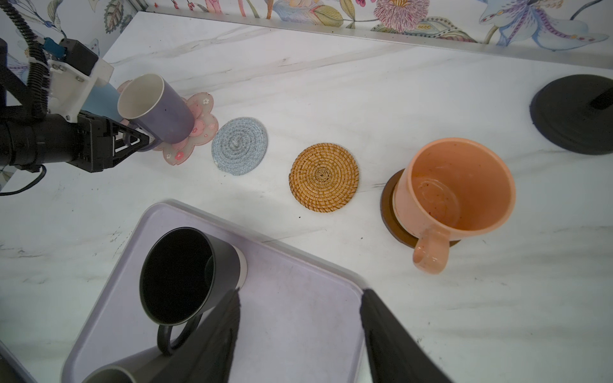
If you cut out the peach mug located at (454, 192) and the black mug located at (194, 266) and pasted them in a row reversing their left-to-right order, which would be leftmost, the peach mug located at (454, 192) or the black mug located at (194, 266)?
the peach mug
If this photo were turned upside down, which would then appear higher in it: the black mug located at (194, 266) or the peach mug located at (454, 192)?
the black mug
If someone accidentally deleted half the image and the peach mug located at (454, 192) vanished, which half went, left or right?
right
